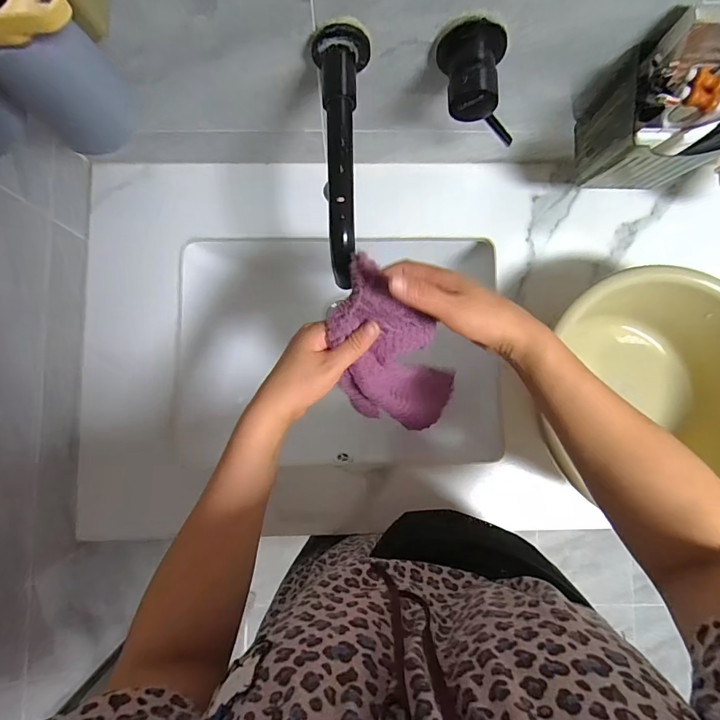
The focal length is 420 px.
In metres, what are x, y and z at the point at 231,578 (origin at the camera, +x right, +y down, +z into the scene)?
(-0.105, 0.178, 0.344)

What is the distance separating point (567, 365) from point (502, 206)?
32.9 cm

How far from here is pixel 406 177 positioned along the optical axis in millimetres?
555

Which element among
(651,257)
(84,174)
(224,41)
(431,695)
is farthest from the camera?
(651,257)

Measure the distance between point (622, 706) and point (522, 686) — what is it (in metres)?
0.041

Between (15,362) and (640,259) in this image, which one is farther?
(640,259)

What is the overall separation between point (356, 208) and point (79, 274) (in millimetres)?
361

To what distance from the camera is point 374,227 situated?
55.5cm

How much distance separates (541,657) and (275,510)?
358mm

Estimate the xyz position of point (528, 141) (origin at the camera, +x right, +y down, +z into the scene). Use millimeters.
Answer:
(217, -281, 541)

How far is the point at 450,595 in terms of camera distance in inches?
13.20

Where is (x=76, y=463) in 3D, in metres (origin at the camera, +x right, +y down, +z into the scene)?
(-0.346, 0.127, 0.515)

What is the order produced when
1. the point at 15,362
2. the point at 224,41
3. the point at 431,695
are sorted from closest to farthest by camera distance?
1. the point at 431,695
2. the point at 224,41
3. the point at 15,362

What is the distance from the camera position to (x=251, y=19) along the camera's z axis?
1.198 ft

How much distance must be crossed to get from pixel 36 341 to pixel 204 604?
33.6 cm

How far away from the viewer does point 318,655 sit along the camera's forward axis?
222 mm

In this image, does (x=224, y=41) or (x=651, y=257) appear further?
(x=651, y=257)

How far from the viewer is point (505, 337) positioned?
0.341 meters

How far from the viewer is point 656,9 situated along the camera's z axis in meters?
0.366

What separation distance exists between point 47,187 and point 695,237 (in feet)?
3.141

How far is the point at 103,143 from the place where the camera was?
0.369 metres

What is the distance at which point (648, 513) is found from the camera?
30.2 cm

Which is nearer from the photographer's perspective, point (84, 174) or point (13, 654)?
point (13, 654)
